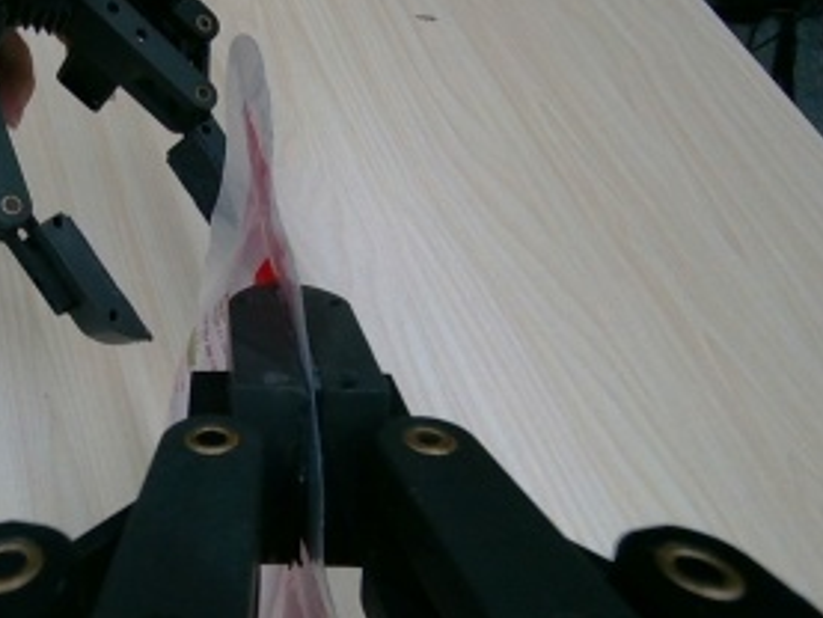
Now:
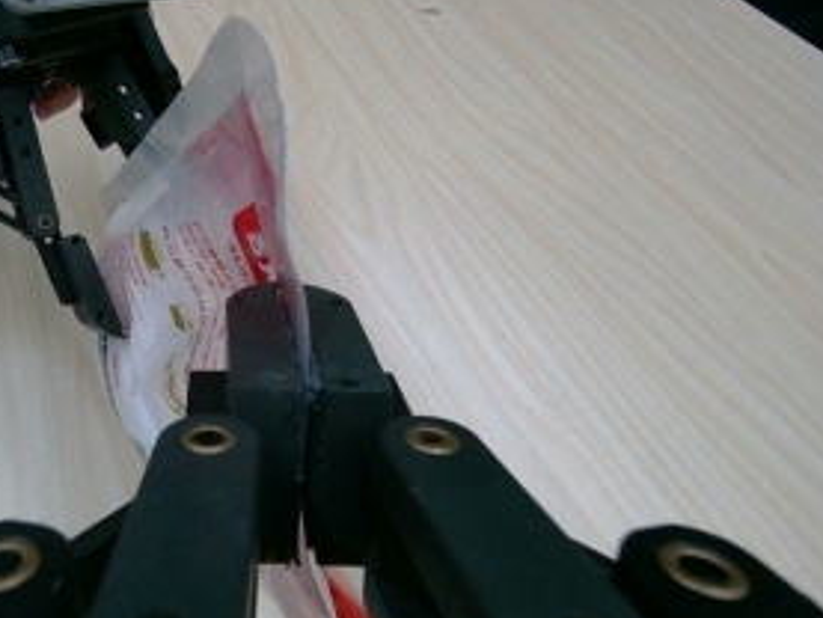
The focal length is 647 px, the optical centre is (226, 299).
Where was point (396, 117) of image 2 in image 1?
[382, 150]
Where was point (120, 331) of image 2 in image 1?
moved
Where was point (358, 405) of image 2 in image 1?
on the gripper
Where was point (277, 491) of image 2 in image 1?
on the gripper
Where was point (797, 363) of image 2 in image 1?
[716, 447]
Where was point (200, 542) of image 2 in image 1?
on the gripper
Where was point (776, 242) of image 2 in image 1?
[719, 319]
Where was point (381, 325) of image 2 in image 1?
hidden
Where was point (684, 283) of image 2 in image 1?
[632, 360]
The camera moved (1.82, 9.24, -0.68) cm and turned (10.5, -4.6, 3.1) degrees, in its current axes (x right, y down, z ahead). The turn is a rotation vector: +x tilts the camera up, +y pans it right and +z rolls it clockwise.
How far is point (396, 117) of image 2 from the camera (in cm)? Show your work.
In image 1: (382, 150)
Lens distortion: small
Without the rotation = (382, 150) rotated by (-10.5, 4.6, -3.1) degrees = (428, 260)
Disparity in y = 260 - 117 = 143 px
Pixels from centre = 260 - 299 = -39 px
Depth = (focal length × move down - pixels from centre × move ahead) / disparity = (647 × 9.24 - (-39) × (-0.68)) / 143 = (5978.28 - 26.52) / 143 = 5951.76 / 143 = 41.6 cm
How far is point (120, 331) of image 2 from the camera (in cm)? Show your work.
In image 1: it moved, so can't triangulate
Depth by eye ≈ 21.8 cm
